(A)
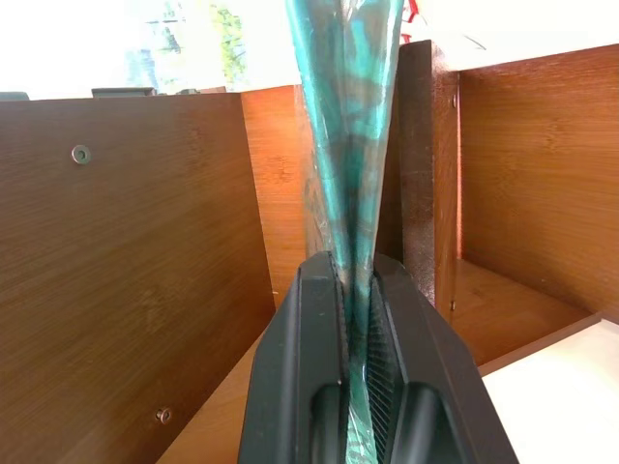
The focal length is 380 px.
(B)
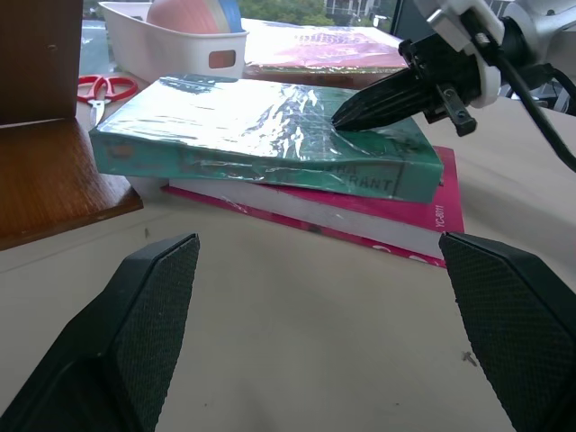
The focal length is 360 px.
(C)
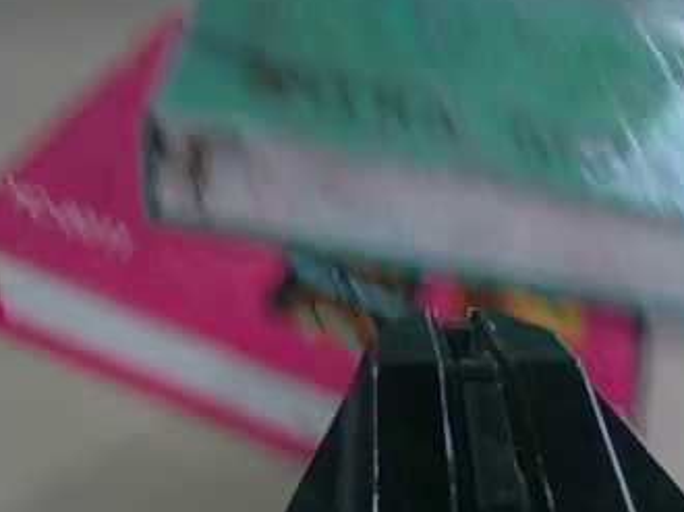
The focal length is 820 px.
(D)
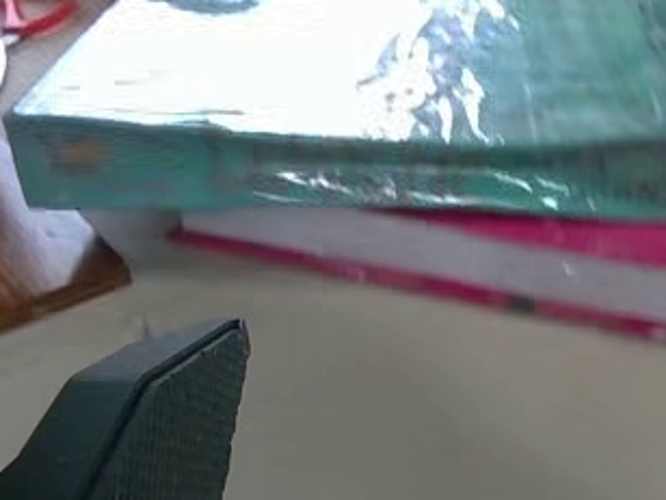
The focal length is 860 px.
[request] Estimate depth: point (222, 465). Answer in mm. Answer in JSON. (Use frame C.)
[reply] {"value_mm": 174}
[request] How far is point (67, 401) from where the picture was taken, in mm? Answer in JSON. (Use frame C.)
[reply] {"value_mm": 175}
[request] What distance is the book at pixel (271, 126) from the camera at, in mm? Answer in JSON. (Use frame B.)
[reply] {"value_mm": 265}
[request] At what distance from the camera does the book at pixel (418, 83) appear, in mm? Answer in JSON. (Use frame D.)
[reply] {"value_mm": 280}
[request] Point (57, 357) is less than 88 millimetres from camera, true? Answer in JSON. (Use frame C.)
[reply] {"value": false}
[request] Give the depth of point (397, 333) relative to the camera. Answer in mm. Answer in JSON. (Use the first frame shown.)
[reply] {"value_mm": 64}
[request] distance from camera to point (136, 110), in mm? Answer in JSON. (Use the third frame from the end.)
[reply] {"value_mm": 263}
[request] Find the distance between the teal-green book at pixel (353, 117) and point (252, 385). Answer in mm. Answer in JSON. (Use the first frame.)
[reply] {"value_mm": 49}
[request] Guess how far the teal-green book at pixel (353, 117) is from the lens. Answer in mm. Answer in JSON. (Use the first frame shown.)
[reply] {"value_mm": 69}
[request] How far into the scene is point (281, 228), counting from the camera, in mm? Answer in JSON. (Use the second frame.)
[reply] {"value_mm": 247}
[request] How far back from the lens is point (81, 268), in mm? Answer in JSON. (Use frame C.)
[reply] {"value_mm": 168}
